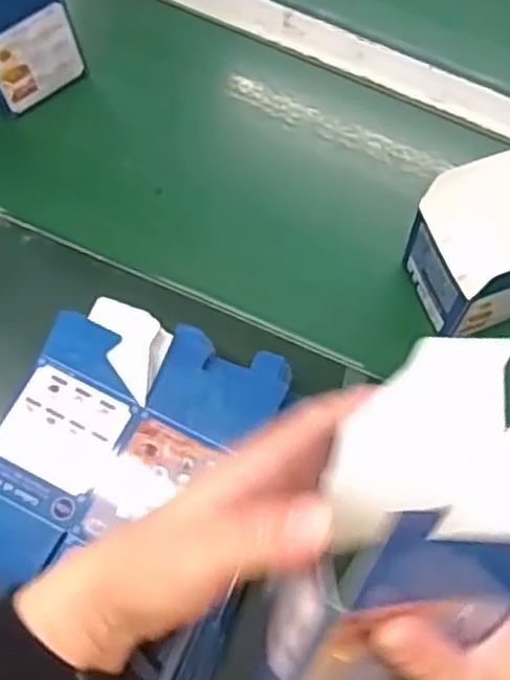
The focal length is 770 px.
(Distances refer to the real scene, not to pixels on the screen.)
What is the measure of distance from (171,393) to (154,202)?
22.7 cm

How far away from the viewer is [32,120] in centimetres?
67.2

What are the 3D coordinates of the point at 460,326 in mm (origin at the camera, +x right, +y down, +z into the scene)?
(154, -10, 566)

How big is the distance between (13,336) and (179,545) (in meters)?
0.405

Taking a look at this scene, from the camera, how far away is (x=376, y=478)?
10.14 inches

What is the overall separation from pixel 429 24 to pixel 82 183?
1.202 ft

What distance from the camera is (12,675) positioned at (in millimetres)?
301

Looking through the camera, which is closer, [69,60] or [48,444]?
[48,444]

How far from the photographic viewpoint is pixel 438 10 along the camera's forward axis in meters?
0.746

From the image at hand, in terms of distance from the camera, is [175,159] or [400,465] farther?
[175,159]

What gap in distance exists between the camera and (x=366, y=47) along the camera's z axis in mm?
681

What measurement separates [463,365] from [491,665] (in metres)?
0.119

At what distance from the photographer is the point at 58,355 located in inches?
21.07

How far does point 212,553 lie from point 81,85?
52.3 cm

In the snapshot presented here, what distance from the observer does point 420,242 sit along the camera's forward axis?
1.879 feet

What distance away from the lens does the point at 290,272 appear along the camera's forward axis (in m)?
0.704

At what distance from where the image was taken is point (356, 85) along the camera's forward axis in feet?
2.216

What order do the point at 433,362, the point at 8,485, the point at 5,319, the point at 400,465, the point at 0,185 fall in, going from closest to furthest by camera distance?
the point at 400,465 → the point at 433,362 → the point at 8,485 → the point at 5,319 → the point at 0,185

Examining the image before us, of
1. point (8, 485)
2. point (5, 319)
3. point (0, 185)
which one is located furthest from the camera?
point (0, 185)

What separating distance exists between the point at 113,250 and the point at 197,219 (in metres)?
0.077

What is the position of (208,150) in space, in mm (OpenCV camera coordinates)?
(-38, -164, 683)

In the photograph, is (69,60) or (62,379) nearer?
(62,379)

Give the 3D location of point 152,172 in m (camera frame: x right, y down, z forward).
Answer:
(-0.086, -0.144, 0.684)
